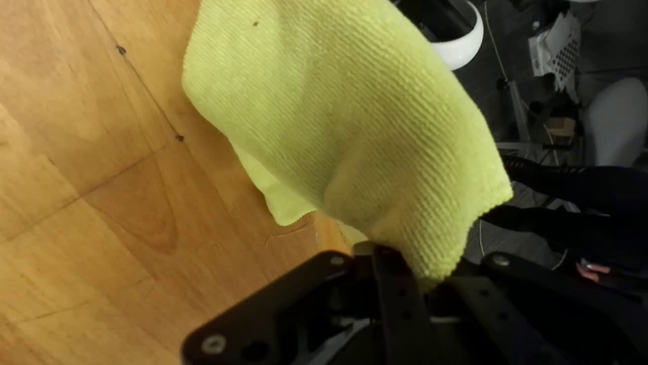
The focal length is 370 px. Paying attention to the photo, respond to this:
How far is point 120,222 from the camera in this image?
26.7 cm

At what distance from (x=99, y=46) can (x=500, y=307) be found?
0.271 meters

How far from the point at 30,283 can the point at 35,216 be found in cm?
4.5

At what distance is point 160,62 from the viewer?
0.865ft

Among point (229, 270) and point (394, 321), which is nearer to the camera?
point (394, 321)

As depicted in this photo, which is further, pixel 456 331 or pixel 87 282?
pixel 87 282

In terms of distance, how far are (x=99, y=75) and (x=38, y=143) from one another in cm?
5.7

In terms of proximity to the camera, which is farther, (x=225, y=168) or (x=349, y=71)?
(x=225, y=168)

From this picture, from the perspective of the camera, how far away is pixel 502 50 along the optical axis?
1.937 metres

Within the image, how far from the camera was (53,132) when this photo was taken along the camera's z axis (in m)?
0.237

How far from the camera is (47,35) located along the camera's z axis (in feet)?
0.747

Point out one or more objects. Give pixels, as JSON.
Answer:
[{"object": "towel", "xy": [343, 116]}]

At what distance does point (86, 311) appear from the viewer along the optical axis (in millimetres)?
264

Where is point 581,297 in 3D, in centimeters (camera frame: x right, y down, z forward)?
(7.0, 3.1, 10.2)

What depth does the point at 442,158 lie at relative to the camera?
0.402ft

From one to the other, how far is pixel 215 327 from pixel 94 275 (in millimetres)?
222

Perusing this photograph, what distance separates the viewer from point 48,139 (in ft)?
0.775

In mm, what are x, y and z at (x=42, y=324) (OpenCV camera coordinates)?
(-190, 94, 251)
